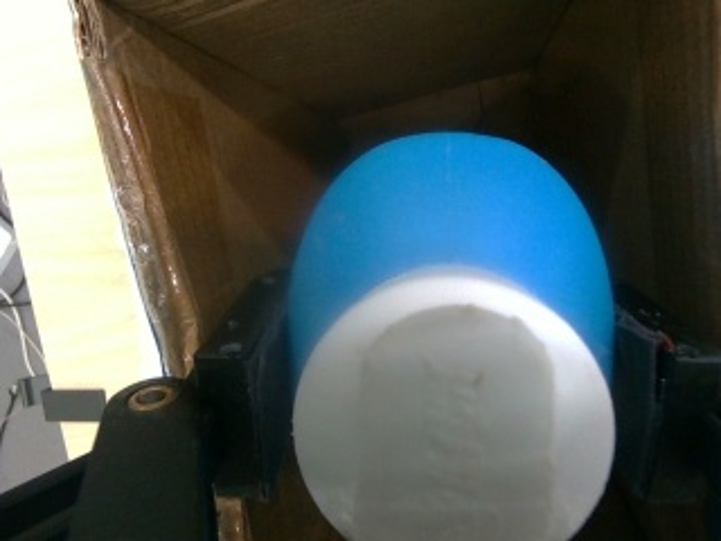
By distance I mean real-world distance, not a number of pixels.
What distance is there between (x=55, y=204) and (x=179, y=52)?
24.7 centimetres

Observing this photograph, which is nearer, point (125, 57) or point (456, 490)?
point (456, 490)

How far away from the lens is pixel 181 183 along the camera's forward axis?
0.319 ft

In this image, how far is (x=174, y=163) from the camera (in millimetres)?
96

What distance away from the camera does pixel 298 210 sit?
0.158 meters

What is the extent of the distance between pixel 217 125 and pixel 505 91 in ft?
0.479

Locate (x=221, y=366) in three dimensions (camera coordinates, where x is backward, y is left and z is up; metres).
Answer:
(-0.069, 0.019, -0.013)

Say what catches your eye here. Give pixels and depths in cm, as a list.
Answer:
- blue-and-white foam cup [451,339]: 6.0 cm
- cardboard box [192,213]: 9.9 cm

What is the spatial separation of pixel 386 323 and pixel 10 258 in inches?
50.10

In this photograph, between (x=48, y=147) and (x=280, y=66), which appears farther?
(x=48, y=147)

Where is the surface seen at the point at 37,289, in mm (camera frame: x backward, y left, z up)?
(-314, 200, -12)

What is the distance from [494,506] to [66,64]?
0.327m

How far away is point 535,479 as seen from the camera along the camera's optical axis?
6.0cm

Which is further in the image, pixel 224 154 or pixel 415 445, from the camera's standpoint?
pixel 224 154

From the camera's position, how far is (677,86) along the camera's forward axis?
7.9cm

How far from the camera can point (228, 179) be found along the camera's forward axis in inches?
4.57

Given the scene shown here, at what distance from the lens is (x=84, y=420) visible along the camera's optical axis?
1.046ft

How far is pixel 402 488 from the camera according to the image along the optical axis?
6.2 cm
